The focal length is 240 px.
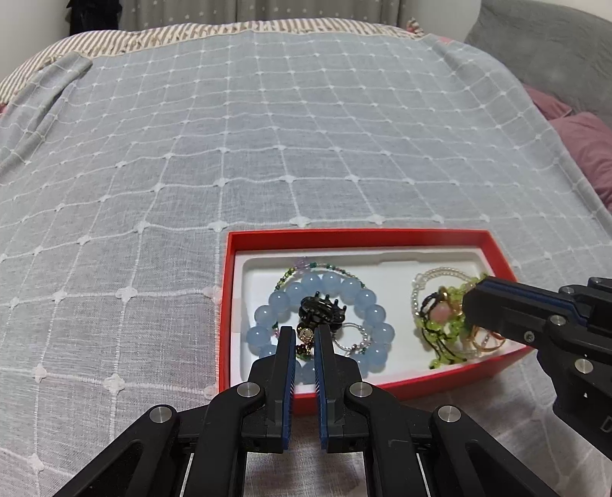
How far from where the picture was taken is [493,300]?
0.100 metres

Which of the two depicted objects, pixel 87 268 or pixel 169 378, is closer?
pixel 169 378

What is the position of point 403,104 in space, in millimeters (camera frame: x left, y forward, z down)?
(-209, 509, -328)

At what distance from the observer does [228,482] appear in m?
0.044

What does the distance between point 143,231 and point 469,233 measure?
0.268 m

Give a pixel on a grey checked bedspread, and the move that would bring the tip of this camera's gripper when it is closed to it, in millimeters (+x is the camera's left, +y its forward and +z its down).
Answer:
(268, 126), offset (56, 253, -230)

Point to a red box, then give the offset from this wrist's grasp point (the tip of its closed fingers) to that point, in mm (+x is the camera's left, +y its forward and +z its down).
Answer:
(356,239), offset (-30, 36, -45)

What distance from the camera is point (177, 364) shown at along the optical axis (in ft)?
0.497

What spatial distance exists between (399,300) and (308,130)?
31.7cm

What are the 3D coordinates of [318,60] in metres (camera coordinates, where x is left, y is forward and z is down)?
(-0.029, 0.553, -0.473)

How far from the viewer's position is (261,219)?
24.4 cm

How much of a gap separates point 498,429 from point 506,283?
0.115 meters

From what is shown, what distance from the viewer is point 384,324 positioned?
0.141 m

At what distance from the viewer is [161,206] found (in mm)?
249

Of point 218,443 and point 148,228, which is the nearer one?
point 218,443

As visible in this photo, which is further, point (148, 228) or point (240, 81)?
point (240, 81)

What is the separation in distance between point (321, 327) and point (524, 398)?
177 mm

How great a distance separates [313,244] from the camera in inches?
6.50

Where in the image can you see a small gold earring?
(306, 338)

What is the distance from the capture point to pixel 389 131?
421 mm
